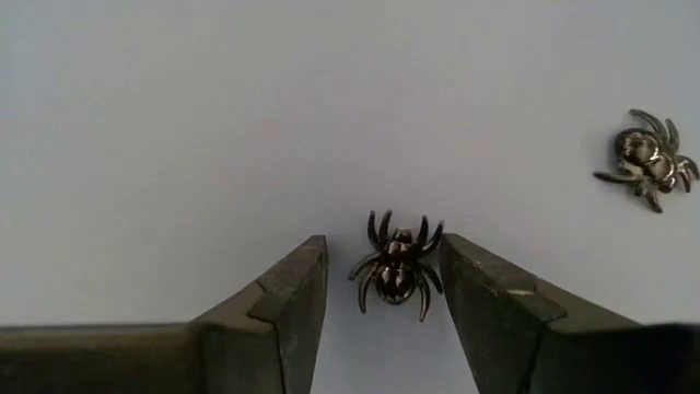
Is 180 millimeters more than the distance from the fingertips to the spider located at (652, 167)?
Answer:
yep
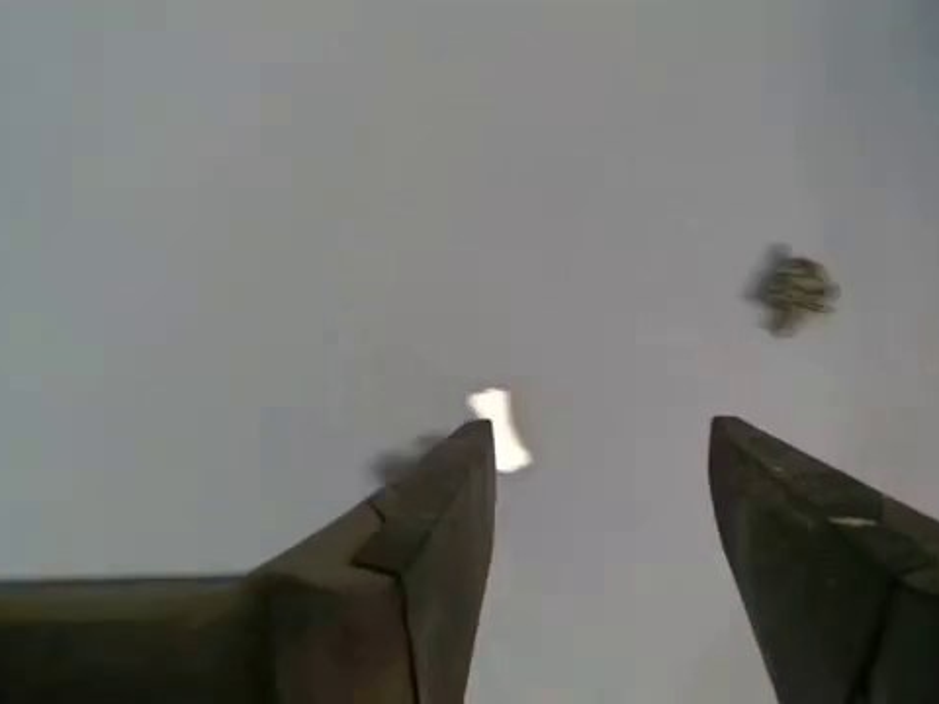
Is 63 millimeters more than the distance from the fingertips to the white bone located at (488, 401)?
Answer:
nope
